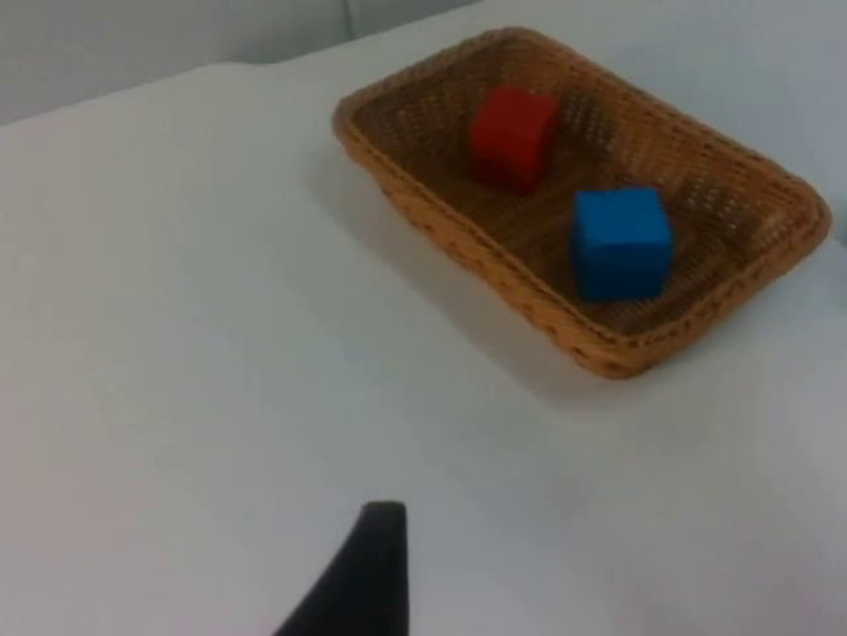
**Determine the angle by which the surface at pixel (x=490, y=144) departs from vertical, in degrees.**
1 degree

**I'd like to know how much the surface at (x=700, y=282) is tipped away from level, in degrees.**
3 degrees

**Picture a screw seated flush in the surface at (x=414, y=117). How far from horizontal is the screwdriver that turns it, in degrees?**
16 degrees

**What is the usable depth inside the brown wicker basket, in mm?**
56 mm

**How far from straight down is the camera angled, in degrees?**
41 degrees

